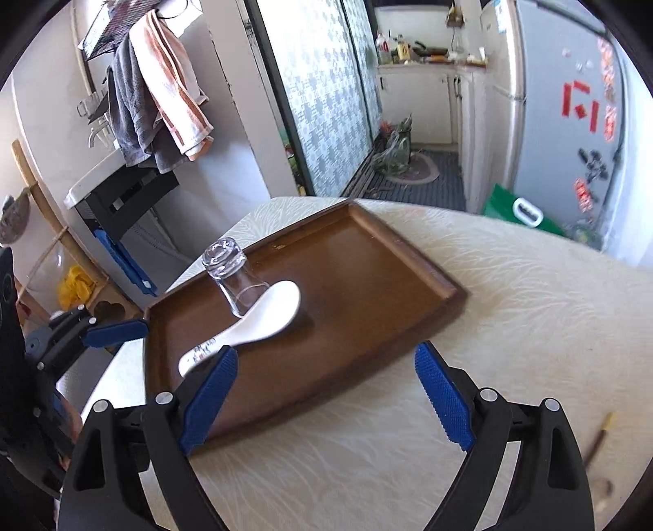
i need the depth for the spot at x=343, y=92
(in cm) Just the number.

103.3

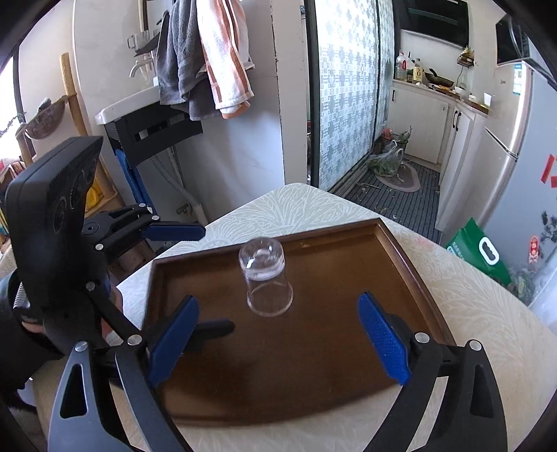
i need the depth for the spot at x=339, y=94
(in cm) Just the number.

77.1

